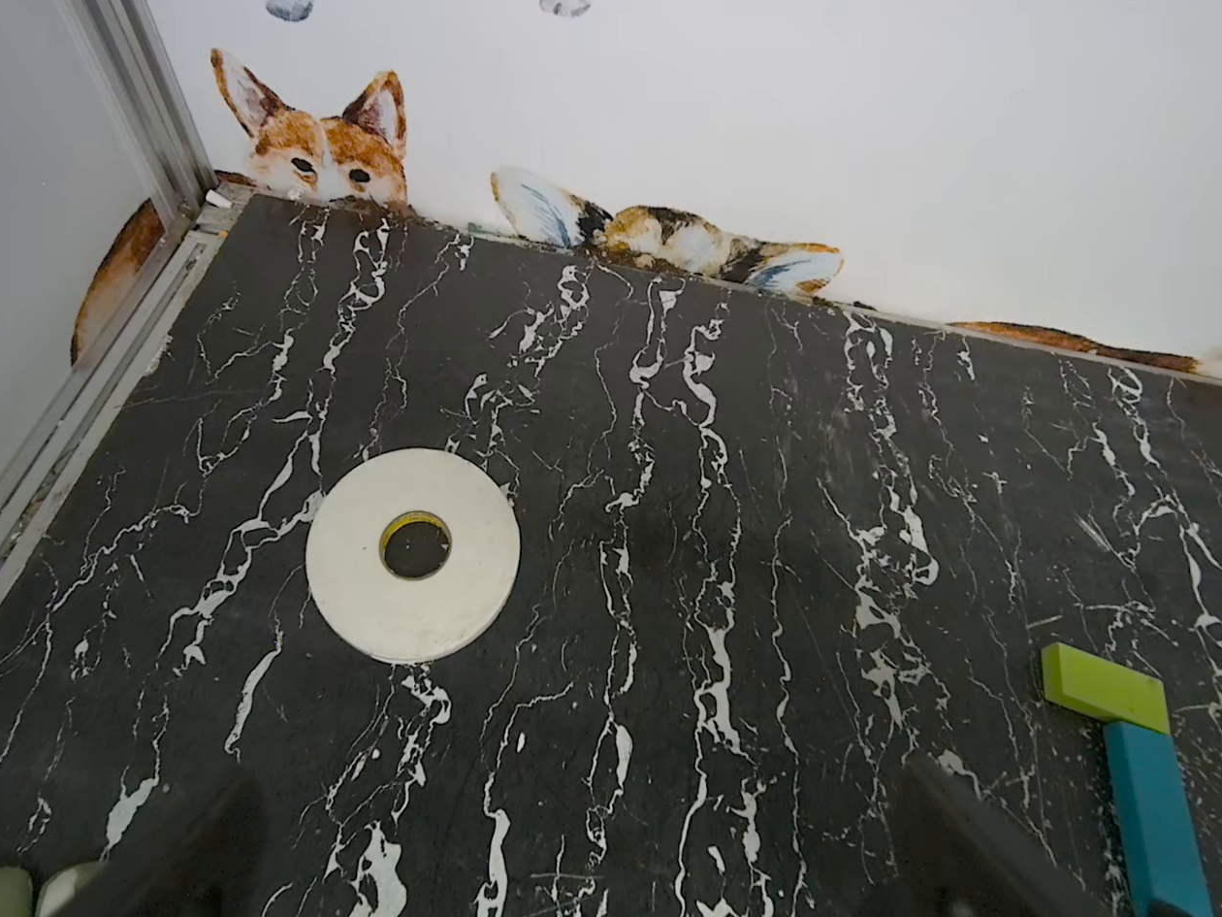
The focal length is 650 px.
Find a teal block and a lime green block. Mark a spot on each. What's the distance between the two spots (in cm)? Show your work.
Teal block: pixel (1146, 776), depth ≈ 34.3 cm
Lime green block: pixel (1088, 683), depth ≈ 37.0 cm
Gap in the image plane ≈ 3.7 cm
Depth gap = 37.0 - 34.3 = 2.7 cm
Straight-line distance = √(gap in the image plane² + depth gap²) = √(3.7² + 2.7²) = 4.6 cm
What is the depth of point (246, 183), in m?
0.561
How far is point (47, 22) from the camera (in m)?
0.411
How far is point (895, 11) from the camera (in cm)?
38.9
